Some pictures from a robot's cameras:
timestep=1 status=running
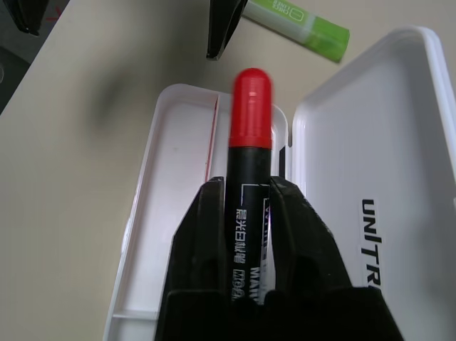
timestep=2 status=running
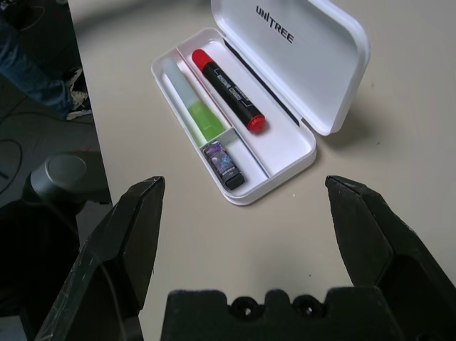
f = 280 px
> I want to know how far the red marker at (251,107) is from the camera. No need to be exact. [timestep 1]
0.12 metres.
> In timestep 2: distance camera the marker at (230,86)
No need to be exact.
0.26 metres.
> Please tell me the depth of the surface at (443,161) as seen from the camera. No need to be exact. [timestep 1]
0.10 metres.
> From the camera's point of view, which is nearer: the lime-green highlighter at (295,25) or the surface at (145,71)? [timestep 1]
The surface at (145,71).
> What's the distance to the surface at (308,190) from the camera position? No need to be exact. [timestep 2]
0.22 metres.
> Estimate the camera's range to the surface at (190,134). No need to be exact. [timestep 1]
0.18 metres.
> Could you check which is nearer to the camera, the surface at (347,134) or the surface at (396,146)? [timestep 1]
The surface at (396,146).
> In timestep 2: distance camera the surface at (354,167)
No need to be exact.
0.21 metres.
